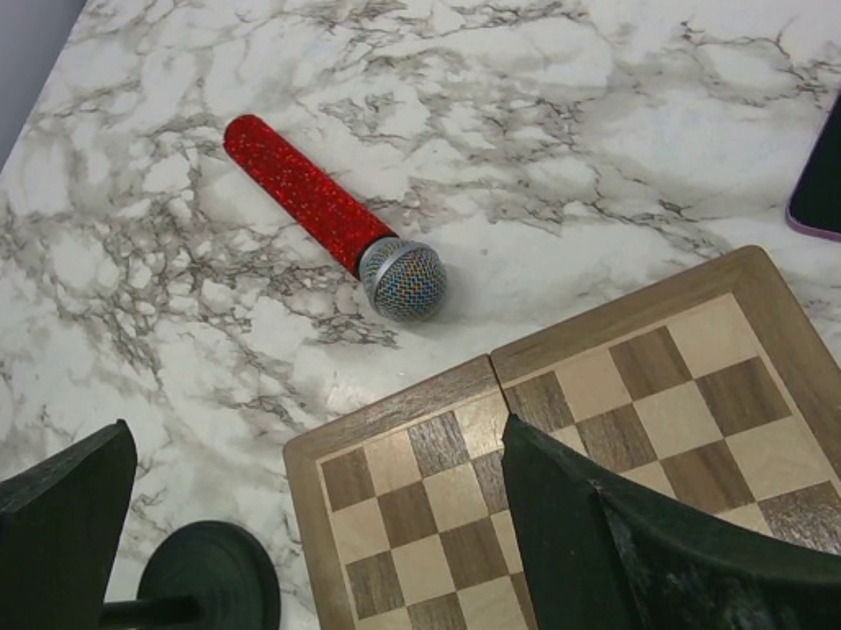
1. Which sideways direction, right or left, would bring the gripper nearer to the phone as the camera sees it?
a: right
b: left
a: right
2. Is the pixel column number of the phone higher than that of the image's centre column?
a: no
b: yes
b: yes
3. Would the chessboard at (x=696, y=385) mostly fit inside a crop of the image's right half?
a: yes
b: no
a: yes
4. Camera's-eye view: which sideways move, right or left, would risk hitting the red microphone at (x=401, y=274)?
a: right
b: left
a: right
